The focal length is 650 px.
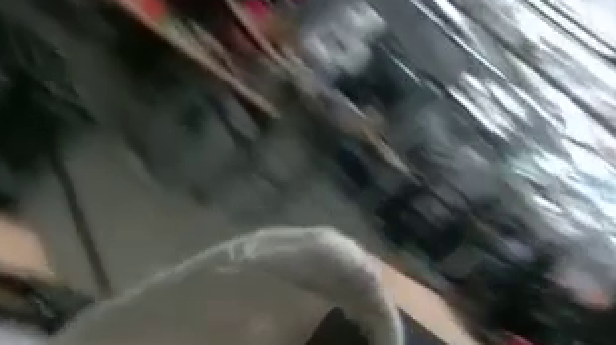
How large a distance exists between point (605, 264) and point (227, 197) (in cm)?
247.4

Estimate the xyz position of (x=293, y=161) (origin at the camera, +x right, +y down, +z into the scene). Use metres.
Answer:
(-0.103, -0.068, 4.441)

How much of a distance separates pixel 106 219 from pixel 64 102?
2.597 ft

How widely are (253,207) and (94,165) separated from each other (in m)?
1.50

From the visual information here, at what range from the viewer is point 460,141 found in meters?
4.58

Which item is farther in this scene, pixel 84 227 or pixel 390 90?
pixel 390 90

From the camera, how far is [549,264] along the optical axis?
423.5 cm

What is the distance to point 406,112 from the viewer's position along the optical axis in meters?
4.70

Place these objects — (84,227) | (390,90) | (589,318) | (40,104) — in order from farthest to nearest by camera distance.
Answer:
1. (390,90)
2. (589,318)
3. (84,227)
4. (40,104)

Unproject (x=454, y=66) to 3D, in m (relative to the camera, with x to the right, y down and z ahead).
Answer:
(1.036, -0.747, 4.643)

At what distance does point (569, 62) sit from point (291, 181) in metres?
2.02

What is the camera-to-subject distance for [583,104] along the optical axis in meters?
4.29

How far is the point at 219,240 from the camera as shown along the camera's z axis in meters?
3.62

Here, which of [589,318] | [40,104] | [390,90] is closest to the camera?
[40,104]

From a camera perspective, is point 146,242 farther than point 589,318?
No

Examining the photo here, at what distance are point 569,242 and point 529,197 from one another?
0.40 metres

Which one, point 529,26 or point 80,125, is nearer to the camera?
point 80,125

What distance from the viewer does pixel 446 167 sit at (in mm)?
4596

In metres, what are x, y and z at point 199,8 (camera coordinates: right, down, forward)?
(-0.688, -1.032, 4.162)

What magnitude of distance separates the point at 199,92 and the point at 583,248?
266.1 centimetres

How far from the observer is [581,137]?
4.26 meters

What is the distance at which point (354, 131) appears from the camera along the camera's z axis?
14.293 ft

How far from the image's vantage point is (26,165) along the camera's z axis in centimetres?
229.5
